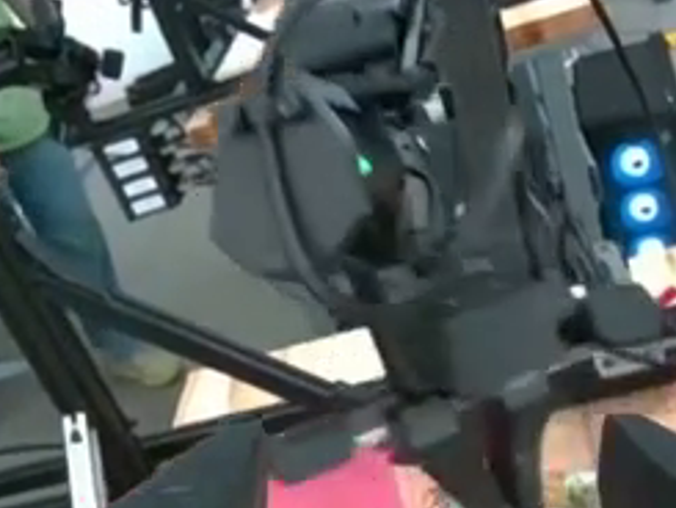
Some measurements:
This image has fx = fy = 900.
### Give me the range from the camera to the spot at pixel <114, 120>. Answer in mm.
1822 millimeters

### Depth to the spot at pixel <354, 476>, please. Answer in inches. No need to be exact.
25 inches

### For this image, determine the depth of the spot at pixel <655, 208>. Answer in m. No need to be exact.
1.97 meters

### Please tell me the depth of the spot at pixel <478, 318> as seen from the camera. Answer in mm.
341 millimeters

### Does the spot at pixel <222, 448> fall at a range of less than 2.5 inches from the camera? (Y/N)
N

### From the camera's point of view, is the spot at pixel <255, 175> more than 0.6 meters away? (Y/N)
N

